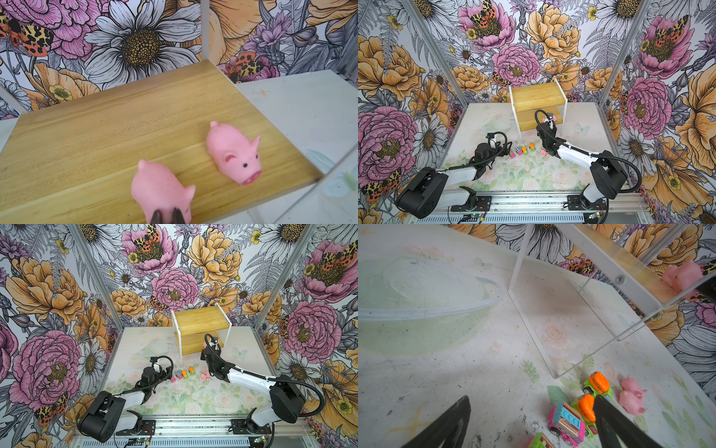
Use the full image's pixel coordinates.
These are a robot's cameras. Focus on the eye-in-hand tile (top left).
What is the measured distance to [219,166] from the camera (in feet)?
0.419

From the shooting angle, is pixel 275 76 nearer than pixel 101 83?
No

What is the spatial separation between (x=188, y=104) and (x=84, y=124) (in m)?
0.130

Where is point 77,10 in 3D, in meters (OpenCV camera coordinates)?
(-0.225, -0.209, 0.360)

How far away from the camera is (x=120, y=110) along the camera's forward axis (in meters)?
0.202

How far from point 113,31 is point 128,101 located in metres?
0.264

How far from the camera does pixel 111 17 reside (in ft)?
1.232

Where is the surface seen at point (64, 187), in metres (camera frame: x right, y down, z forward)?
(-0.104, 0.064, 0.134)

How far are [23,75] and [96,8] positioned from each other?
0.293m

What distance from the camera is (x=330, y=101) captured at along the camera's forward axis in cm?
40.7

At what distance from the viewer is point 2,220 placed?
0.118m

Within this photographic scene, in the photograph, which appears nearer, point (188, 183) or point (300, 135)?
point (188, 183)

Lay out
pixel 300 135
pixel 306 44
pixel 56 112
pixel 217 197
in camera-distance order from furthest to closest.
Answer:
pixel 306 44 > pixel 300 135 > pixel 56 112 > pixel 217 197

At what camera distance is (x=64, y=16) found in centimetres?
36.4

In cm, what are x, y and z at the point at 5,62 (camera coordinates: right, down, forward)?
(-46.4, -12.3, 40.7)

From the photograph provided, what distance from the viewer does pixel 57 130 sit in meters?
0.187

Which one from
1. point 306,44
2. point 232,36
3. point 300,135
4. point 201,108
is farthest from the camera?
point 306,44

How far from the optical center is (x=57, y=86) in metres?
0.467

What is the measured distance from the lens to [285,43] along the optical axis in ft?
1.513

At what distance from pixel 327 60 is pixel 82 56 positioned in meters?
0.685

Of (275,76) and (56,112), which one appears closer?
(56,112)

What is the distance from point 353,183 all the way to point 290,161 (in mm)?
248

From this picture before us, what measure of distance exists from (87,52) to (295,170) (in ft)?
1.556
